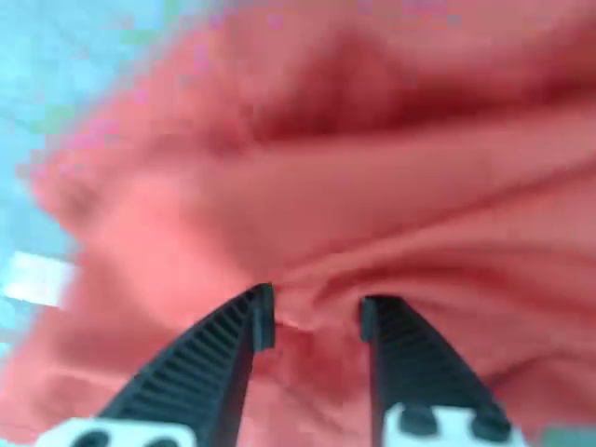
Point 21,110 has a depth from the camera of 6.4 in.
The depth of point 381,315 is 4.5 in.
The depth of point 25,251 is 6.9 in.
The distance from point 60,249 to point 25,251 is 0.8 in.
